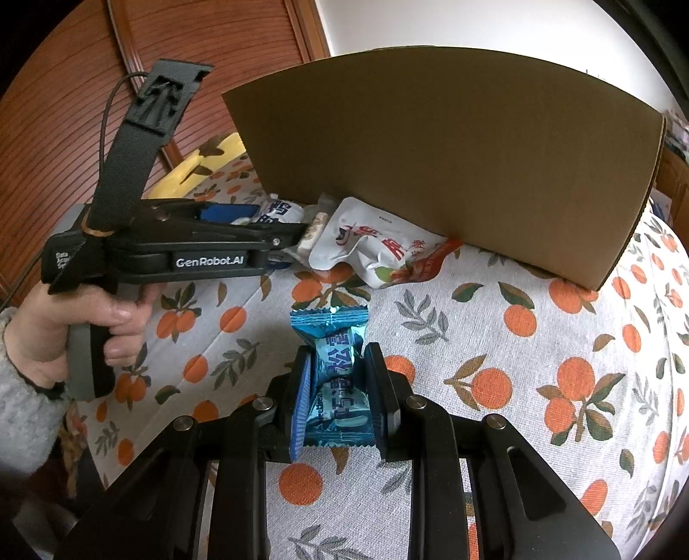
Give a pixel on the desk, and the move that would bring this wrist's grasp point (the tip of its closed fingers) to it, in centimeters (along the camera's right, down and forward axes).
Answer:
[538, 344], offset (10.3, -0.6, -2.3)

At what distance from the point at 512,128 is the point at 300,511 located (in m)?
0.20

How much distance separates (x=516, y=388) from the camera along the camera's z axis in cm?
9.7

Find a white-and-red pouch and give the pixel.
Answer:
(379, 250)

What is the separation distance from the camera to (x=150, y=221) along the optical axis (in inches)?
4.06

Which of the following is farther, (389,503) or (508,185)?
(508,185)

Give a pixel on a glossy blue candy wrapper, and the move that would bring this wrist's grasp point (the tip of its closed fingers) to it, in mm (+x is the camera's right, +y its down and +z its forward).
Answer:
(333, 344), offset (-3, -11, -16)

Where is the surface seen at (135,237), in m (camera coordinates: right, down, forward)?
(-0.087, -0.021, 0.088)

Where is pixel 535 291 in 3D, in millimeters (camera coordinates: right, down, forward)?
(117, 4, 126)

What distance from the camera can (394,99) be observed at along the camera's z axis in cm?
11.0

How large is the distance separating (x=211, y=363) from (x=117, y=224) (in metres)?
0.10

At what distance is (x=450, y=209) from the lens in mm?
147

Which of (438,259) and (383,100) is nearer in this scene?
(383,100)

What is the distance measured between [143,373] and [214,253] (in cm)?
12.4

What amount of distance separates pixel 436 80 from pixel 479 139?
35 millimetres

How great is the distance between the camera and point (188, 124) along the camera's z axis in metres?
0.59

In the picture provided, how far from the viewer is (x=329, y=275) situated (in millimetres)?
171

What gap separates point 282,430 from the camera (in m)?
0.07

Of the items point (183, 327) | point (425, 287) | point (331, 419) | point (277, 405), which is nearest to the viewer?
point (277, 405)

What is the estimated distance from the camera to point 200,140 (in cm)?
64.1
